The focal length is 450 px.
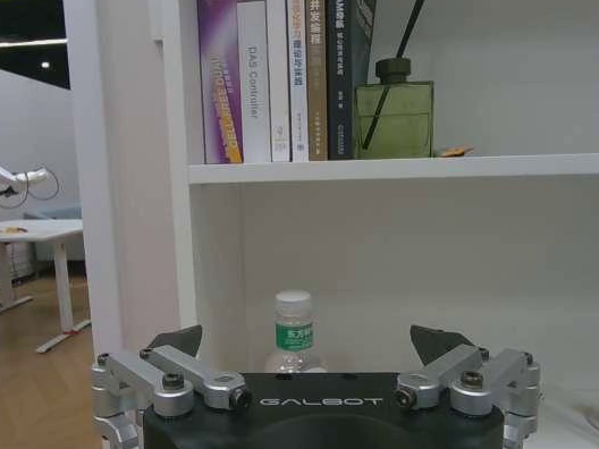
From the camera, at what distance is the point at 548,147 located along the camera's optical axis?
0.628 meters

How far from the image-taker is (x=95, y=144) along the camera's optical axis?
26.67 inches

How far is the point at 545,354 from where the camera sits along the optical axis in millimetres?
666

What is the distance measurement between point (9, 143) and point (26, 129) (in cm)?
28.9

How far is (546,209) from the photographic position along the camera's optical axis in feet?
2.101

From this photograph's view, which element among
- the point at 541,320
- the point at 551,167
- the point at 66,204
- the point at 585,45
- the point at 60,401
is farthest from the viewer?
the point at 66,204

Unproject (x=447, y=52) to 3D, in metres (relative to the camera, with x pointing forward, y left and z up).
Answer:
(0.626, -0.204, 0.237)

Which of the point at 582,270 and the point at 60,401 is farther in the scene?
the point at 60,401

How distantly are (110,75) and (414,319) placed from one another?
1.928 feet

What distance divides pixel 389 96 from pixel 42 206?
15.030 feet

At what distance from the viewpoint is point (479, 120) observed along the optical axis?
634 millimetres

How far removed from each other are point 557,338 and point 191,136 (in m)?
0.591

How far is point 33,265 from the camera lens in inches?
171.69

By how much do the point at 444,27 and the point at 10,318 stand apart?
11.994ft

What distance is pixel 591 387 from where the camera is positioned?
666 mm

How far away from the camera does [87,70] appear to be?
2.181ft

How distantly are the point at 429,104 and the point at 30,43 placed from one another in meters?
5.934

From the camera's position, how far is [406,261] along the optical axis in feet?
2.178

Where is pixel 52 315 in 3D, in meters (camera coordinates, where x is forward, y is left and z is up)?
(3.283, 1.864, -0.691)

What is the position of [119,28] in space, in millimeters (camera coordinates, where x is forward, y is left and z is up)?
(660, 269, 292)

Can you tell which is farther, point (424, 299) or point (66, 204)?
point (66, 204)

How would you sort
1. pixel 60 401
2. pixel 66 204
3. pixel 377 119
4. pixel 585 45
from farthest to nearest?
pixel 66 204, pixel 60 401, pixel 585 45, pixel 377 119

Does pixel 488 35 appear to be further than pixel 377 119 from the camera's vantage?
Yes
